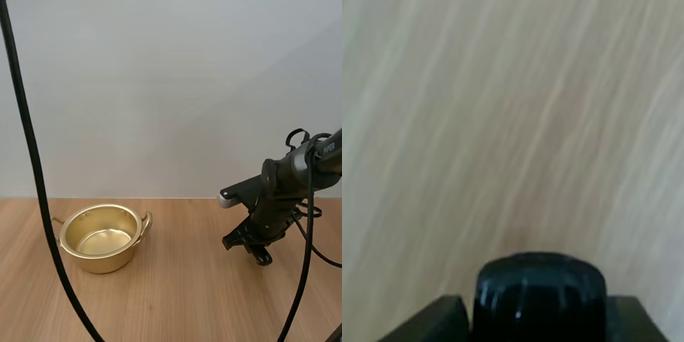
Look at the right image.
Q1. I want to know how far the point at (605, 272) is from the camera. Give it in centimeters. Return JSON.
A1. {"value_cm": 14.5}

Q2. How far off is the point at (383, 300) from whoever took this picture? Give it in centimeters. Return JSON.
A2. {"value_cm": 14.5}

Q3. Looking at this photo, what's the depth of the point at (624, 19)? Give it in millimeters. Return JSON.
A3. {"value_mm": 147}

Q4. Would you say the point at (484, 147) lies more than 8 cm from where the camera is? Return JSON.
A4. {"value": true}

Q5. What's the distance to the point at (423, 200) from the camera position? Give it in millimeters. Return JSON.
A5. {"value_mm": 145}

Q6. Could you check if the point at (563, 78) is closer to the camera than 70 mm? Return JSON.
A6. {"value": false}

